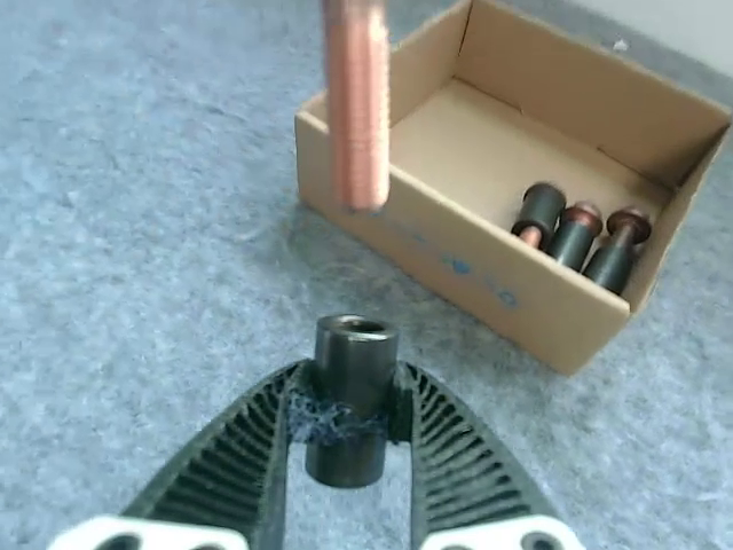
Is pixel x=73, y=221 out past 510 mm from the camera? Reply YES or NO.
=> NO
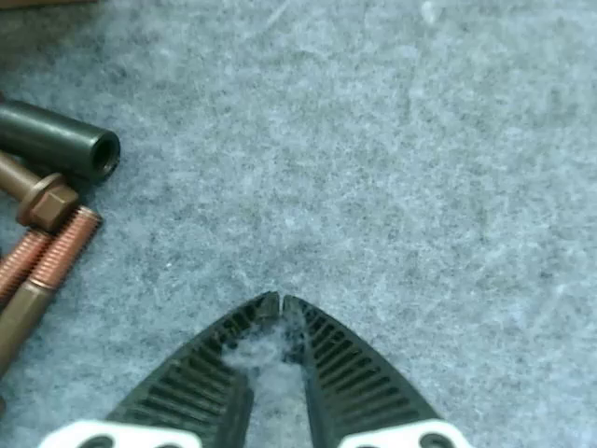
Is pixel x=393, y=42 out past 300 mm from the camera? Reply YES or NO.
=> NO
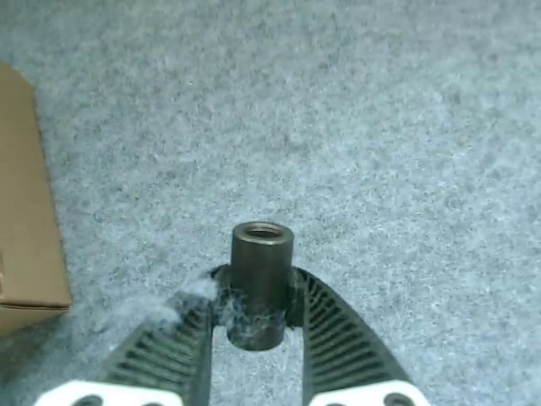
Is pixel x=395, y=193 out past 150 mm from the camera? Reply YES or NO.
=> YES
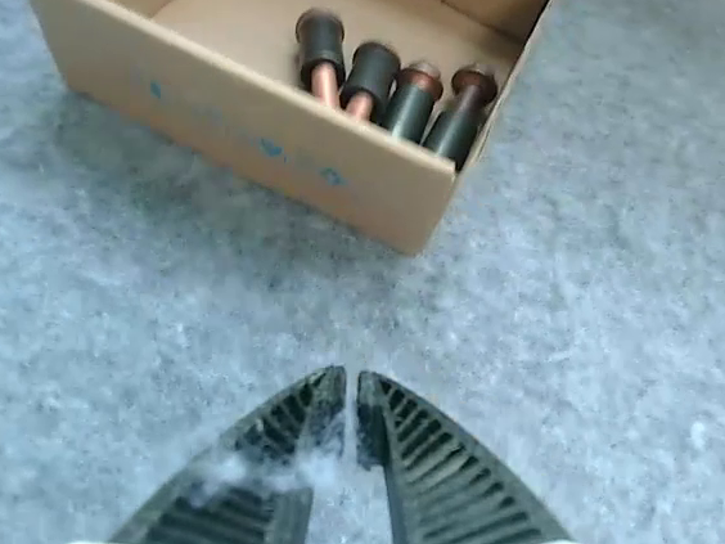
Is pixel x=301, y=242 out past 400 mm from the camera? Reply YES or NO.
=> NO
